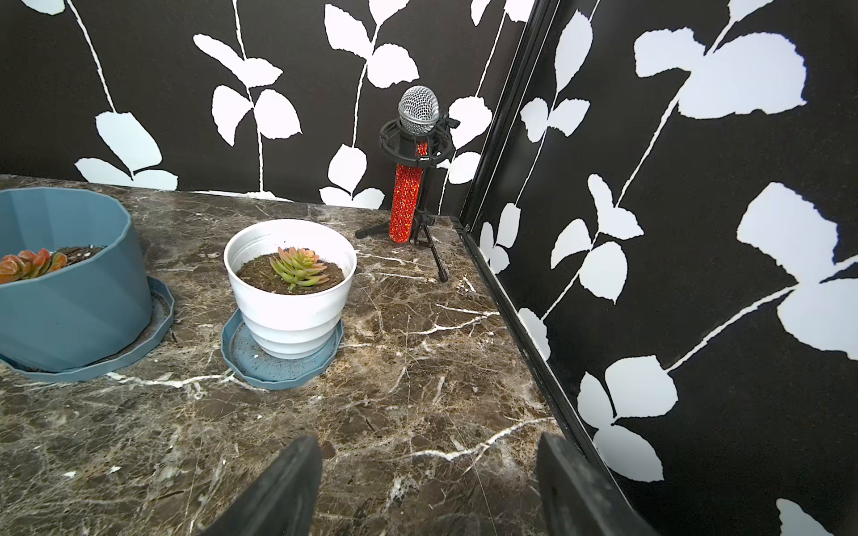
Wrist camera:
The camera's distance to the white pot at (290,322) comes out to 30 centimeters.
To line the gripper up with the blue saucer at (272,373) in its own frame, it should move 18 centimeters left and 16 centimeters down.
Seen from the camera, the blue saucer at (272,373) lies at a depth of 35 centimeters.
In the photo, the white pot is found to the left of the gripper.
